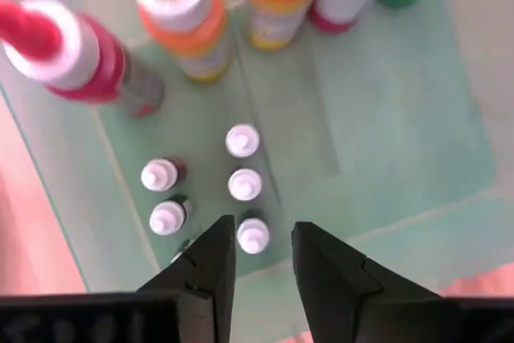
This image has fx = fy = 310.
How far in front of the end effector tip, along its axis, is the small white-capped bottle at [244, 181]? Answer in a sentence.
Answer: Along the tool axis, the small white-capped bottle at [244, 181] sits beyond the tool tip by 6 cm.
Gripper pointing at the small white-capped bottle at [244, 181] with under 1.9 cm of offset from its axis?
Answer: yes
